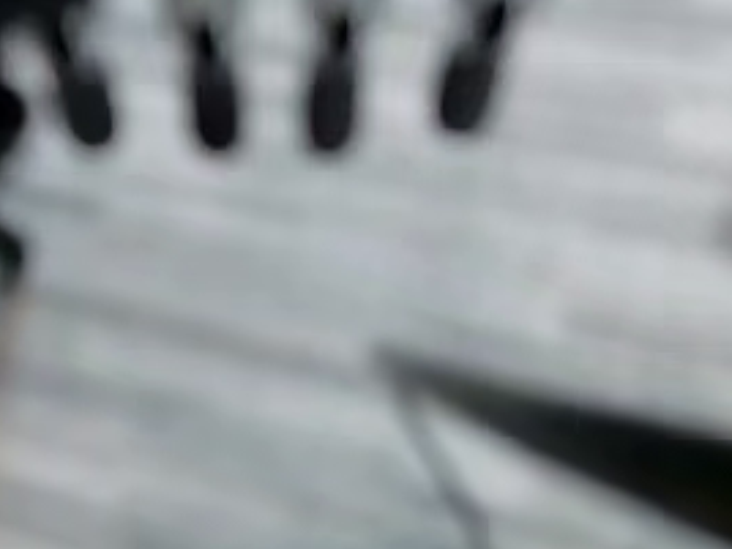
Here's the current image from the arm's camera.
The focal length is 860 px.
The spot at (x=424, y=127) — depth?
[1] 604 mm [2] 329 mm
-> [1] 604 mm
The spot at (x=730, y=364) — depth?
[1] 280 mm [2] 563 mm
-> [2] 563 mm
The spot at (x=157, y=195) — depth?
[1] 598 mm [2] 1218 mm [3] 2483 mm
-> [1] 598 mm
